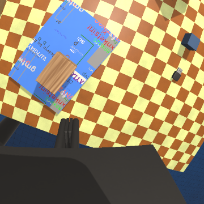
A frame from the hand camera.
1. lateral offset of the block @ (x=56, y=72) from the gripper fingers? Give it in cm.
The off-center distance of the block @ (x=56, y=72) from the gripper centerline is 3.5 centimetres to the left.
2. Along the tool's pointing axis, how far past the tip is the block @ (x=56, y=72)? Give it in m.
The approach depth from the fingertips to the block @ (x=56, y=72) is about 0.178 metres.
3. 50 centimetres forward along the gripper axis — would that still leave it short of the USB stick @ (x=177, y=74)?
No.
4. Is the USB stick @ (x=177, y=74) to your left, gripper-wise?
No.
